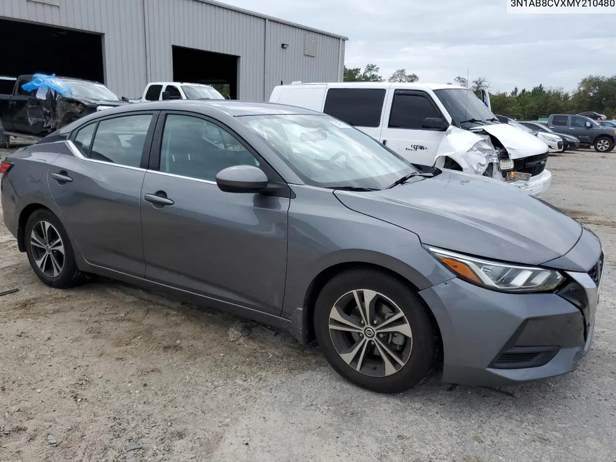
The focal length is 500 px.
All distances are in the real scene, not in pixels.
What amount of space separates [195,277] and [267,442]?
4.20 ft

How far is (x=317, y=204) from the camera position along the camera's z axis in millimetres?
2845

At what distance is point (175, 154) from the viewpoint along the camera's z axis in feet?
11.3

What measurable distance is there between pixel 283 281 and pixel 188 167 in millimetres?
1073

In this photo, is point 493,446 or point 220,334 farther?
point 220,334

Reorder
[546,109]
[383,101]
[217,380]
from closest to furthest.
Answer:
[217,380], [383,101], [546,109]

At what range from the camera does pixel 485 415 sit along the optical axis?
265 cm

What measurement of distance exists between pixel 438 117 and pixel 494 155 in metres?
0.96

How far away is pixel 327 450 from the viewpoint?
2.37 meters

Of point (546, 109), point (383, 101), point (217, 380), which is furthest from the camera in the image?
point (546, 109)

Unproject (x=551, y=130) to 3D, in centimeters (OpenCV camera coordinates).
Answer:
(1154, -479, 2376)

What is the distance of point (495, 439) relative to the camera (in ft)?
8.06

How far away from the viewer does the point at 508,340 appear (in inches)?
94.2

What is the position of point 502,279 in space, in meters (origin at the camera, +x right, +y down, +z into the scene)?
(0.93, 0.23, 2.41)

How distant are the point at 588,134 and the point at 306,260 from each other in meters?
25.5

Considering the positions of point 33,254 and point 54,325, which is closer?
point 54,325

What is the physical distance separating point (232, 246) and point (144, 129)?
1230mm

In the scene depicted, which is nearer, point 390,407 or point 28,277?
point 390,407

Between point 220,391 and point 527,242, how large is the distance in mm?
1840

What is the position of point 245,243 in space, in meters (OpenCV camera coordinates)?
(-0.38, 0.08, 3.02)

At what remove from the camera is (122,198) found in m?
3.55

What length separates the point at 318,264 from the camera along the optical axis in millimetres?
2777

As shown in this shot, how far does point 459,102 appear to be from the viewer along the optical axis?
7.50m
